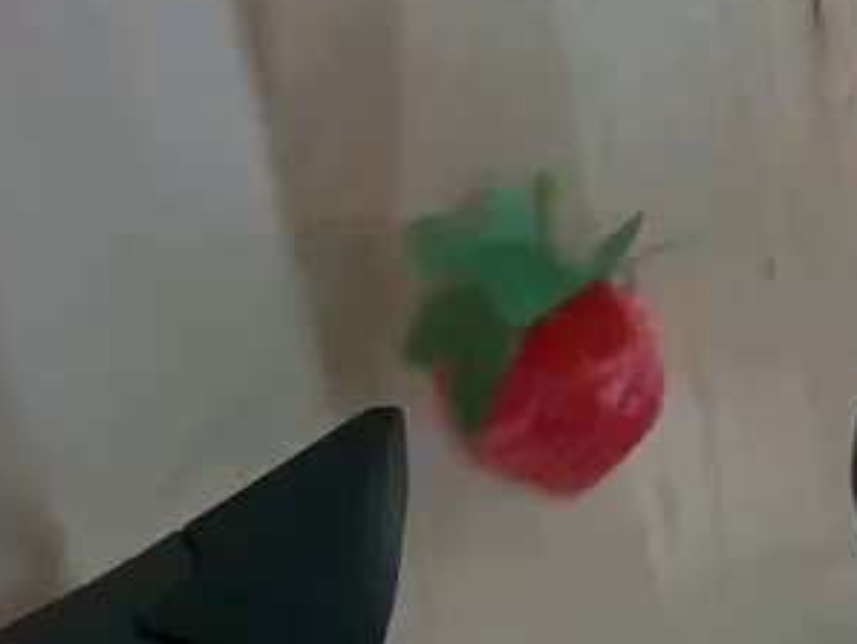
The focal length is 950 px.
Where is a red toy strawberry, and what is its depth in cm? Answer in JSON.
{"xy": [529, 339], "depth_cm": 11.7}
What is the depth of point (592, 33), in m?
0.135
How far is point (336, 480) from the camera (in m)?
0.084
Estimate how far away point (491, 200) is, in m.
0.138
